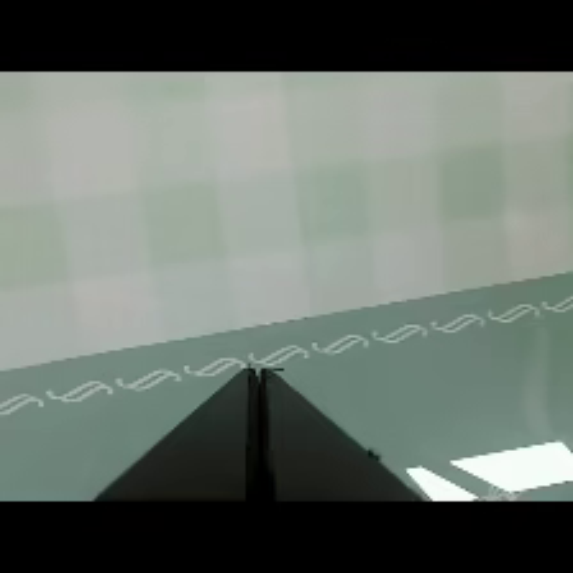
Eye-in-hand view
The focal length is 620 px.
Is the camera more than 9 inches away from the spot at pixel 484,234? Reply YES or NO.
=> YES.
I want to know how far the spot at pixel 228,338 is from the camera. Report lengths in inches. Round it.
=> About 13 inches.
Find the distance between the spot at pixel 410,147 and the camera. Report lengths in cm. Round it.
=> About 32 centimeters.
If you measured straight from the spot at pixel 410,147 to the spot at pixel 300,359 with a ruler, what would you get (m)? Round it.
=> About 0.13 meters.
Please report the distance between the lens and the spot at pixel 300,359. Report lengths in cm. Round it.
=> About 33 centimeters.
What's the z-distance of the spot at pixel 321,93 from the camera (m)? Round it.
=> About 0.30 meters.
